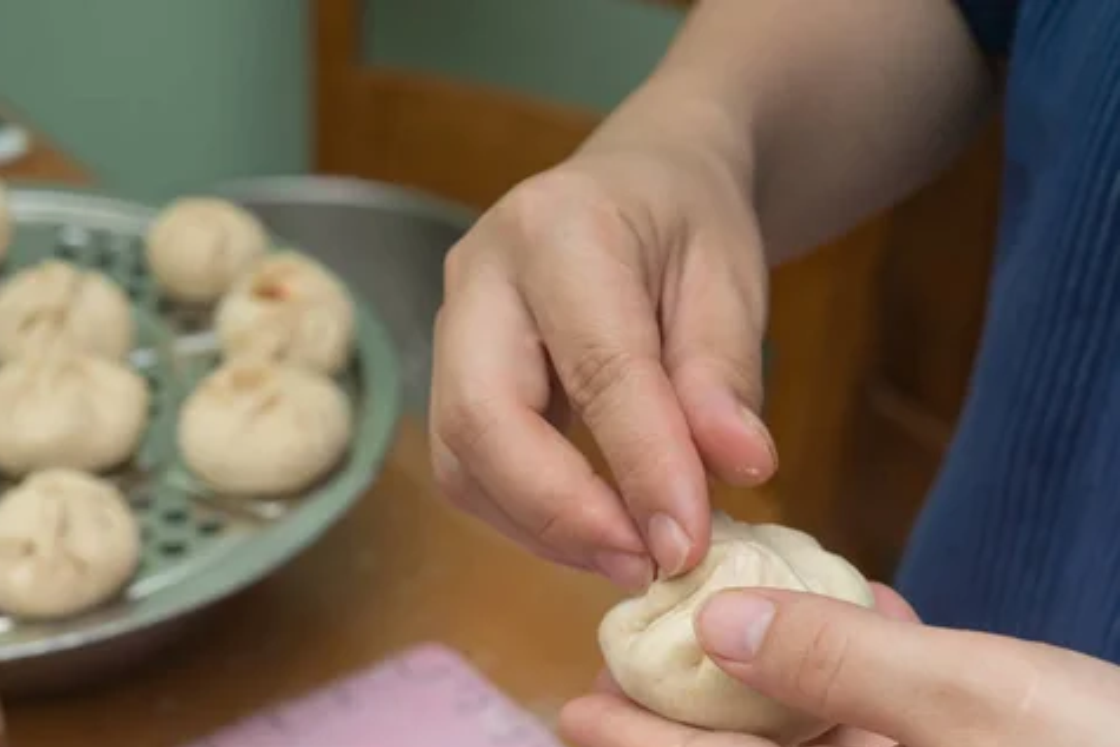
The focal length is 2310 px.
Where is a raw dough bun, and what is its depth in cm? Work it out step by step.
Position in the image: (673, 637)
Edge pixels: (633, 698), (821, 547)
Apparent span = sqrt((821 - 633)**2 + (698 - 547)**2) = 241 px
Physical span ~ 5.2 cm
Distance = focal length * physical span / apparent span = 2310 * 5.2 / 241 = 49.8 cm
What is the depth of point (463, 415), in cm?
51.4
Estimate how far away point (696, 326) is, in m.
0.508
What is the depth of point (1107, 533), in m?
0.551
